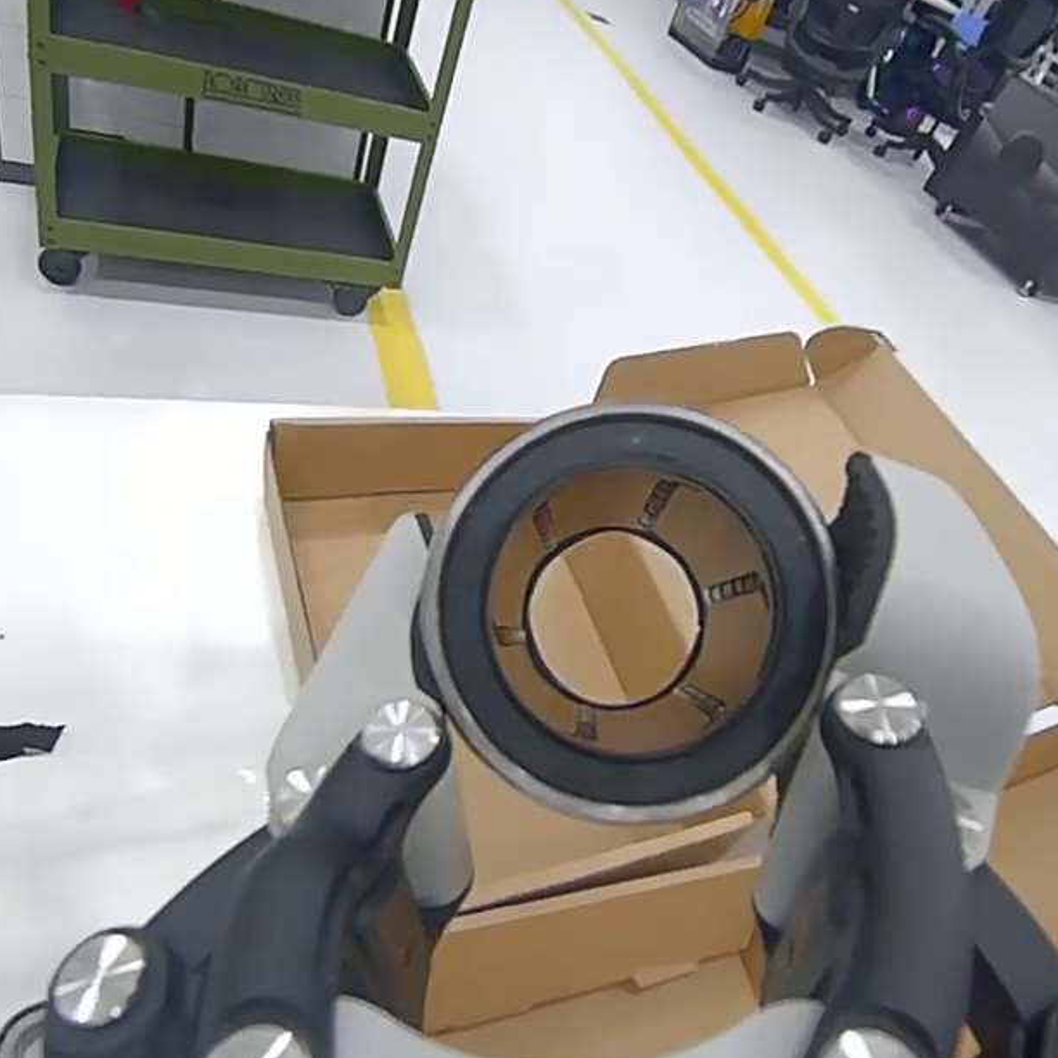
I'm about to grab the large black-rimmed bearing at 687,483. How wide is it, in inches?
2.0 in
